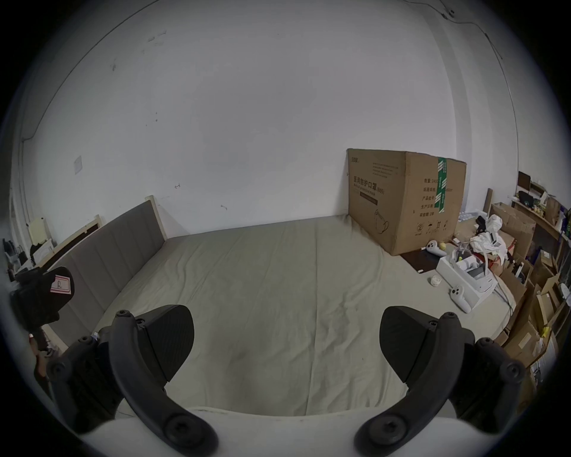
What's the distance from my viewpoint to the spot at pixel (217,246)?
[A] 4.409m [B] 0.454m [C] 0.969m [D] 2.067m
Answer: C
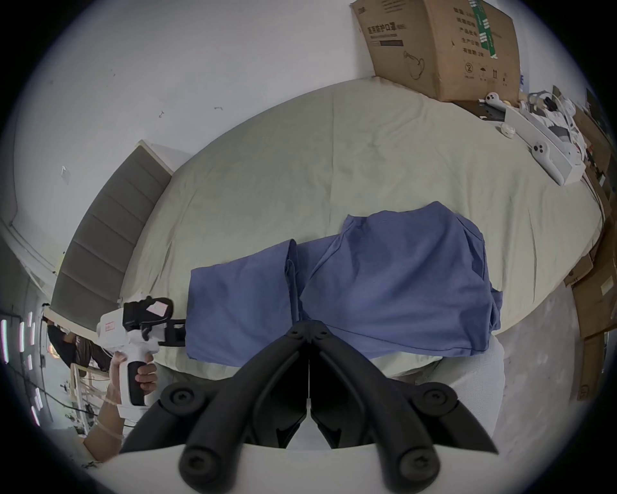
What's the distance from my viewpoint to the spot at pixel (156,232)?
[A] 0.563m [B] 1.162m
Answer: A
